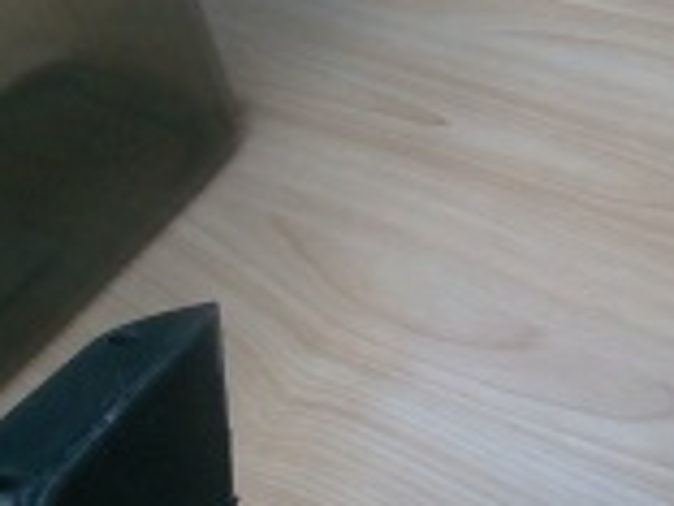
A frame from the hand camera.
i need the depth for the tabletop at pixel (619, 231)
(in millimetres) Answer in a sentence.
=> The tabletop at pixel (619, 231) sits 253 mm from the camera.
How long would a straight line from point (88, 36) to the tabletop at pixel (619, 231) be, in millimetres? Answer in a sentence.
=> Going straight from point (88, 36) to the tabletop at pixel (619, 231) covers 153 mm.
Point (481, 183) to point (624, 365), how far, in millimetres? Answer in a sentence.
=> The distance of point (481, 183) from point (624, 365) is about 80 mm.
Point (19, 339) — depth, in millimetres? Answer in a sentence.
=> The photo places point (19, 339) at a depth of 286 mm.
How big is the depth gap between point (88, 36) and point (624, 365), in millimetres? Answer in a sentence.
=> How much farther point (88, 36) is than point (624, 365) from the camera: 47 mm.
